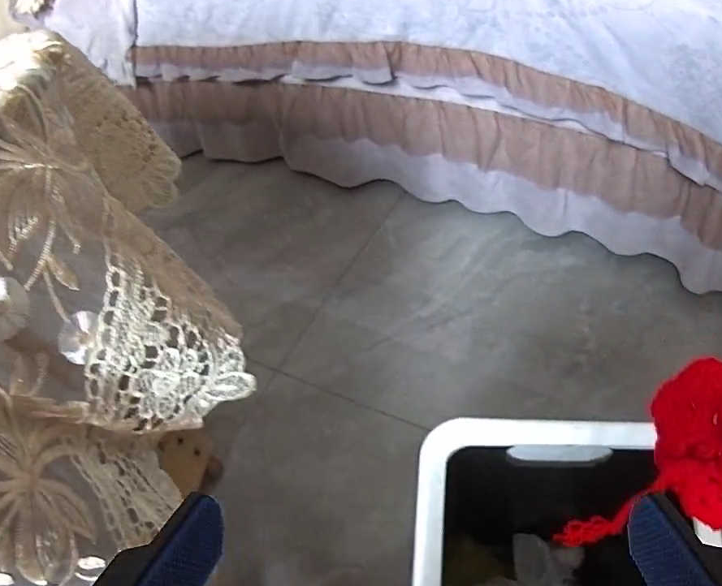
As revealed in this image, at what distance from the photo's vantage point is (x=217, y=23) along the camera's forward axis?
2.708 feet

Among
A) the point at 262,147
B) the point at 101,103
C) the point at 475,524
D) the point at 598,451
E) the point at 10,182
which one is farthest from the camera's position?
the point at 262,147

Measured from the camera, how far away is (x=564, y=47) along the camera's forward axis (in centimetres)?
58.0

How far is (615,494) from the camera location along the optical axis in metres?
0.367

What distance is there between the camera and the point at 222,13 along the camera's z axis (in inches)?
31.74

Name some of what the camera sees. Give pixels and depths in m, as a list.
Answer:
- large bed [502,23]: 0.607 m
- white-rimmed trash bin [433,551]: 0.265 m

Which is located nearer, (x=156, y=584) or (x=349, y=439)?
(x=156, y=584)

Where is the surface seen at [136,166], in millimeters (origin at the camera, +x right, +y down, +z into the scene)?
(-149, -87, 302)

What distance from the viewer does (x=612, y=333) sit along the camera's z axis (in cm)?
69.7

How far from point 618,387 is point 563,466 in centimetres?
37.1

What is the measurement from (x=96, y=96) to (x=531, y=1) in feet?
1.821

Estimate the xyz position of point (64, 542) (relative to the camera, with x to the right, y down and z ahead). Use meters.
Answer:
(-0.132, 0.100, 0.168)

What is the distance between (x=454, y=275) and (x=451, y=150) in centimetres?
21.4

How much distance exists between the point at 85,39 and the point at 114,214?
1112mm

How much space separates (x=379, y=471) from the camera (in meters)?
0.601

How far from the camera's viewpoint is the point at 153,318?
8.55 inches

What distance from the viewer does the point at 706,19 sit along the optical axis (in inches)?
17.82

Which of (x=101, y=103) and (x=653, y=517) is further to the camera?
(x=101, y=103)
